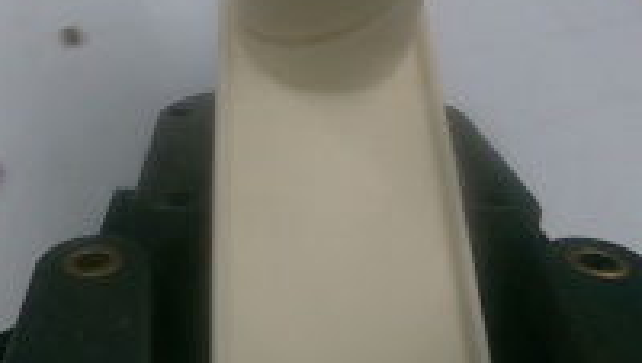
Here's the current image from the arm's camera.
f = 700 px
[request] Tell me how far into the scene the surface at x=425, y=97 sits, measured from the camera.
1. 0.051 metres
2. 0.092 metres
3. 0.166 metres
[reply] 2
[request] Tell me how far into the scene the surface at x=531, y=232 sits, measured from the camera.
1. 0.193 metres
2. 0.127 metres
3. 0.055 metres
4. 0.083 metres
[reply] 4
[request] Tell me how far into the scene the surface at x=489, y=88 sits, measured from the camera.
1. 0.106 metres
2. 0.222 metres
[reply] 2
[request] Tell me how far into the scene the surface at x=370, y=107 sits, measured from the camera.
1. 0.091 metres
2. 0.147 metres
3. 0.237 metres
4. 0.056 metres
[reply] 1
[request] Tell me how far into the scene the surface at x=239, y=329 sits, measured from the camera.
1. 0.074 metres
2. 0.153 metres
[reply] 1
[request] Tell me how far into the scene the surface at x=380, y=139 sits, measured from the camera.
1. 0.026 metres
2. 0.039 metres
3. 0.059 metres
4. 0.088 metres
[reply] 4
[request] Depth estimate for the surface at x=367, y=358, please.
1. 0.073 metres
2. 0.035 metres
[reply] 1
